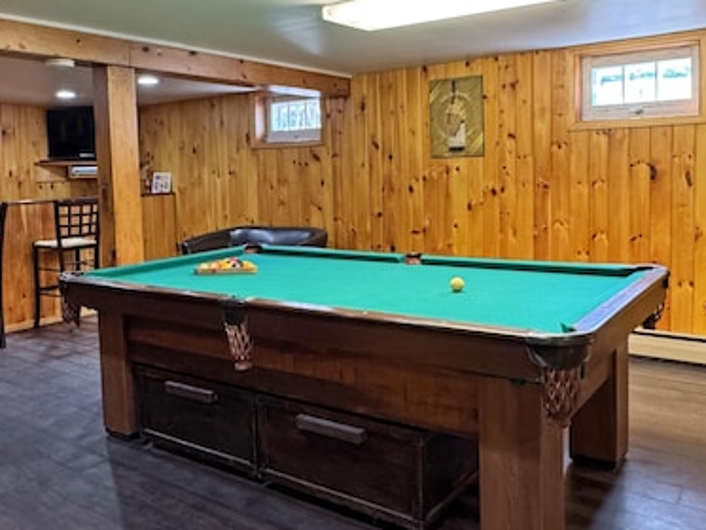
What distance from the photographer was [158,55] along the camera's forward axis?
4.07 meters

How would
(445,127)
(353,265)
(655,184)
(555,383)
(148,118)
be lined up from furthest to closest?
(148,118) > (445,127) > (655,184) > (353,265) > (555,383)

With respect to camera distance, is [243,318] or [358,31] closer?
[243,318]

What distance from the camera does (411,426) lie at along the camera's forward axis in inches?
92.4

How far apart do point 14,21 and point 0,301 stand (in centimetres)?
254

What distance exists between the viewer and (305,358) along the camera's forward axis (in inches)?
100

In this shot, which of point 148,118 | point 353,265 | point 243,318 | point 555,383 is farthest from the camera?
point 148,118

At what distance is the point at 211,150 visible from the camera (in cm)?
688

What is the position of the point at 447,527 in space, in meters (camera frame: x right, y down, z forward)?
(0.35, 0.95, 2.43)

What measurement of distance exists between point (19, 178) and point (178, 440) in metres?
5.52

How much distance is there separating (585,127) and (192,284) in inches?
118

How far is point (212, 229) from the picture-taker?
6.91 metres

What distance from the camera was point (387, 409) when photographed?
93.5 inches

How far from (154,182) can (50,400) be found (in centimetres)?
387

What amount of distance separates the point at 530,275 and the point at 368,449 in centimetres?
114

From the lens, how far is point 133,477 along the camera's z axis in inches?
113

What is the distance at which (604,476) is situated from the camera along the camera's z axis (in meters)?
2.75

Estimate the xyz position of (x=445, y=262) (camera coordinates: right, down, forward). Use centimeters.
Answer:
(48, -2, 333)

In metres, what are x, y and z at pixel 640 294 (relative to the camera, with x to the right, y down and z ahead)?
(1.06, 0.10, 2.35)

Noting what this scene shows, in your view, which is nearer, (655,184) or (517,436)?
(517,436)

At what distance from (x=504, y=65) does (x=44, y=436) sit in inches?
151

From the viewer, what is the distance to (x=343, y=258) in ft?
12.0
